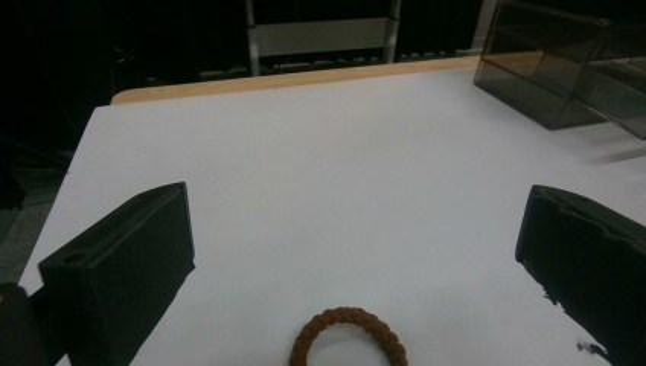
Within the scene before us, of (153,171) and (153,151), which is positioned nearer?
(153,171)

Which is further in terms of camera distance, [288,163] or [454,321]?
[288,163]

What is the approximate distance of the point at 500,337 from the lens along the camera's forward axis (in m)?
0.170

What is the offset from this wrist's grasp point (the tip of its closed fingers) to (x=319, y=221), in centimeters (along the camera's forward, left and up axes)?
(12.1, 1.2, -2.0)

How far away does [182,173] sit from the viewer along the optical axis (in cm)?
27.7

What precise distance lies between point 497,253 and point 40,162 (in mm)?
1527

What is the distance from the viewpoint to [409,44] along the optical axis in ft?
7.605

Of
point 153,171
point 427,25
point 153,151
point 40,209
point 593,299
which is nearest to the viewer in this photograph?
point 593,299

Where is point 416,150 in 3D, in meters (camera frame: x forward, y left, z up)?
(0.310, -0.087, 0.031)

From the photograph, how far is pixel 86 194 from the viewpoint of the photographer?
0.255 metres

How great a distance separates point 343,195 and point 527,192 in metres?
0.148

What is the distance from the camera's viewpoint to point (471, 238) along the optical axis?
22.4cm

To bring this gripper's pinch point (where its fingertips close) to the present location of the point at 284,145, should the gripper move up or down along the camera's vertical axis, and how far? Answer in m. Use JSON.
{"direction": "up", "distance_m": 0.043}

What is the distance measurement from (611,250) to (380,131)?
27.9cm

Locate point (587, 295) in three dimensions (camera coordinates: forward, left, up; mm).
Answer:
(70, -56, -24)

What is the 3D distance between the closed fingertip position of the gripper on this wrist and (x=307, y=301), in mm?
95

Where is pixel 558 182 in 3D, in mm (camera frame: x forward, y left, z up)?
(277, -198, 1)

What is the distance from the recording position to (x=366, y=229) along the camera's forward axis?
0.752 feet

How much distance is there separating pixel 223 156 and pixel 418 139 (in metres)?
0.186

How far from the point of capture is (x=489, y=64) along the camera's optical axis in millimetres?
406

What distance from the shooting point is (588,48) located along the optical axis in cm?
29.8

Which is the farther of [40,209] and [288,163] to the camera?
[40,209]

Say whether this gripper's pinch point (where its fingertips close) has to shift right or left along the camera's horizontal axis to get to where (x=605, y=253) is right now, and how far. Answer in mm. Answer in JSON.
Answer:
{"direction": "right", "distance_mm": 47}

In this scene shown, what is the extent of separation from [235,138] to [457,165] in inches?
8.22

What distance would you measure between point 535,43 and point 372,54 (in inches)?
71.99

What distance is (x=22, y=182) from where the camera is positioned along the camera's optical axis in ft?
4.218

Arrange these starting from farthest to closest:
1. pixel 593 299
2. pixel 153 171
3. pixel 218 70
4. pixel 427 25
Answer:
pixel 427 25, pixel 218 70, pixel 153 171, pixel 593 299
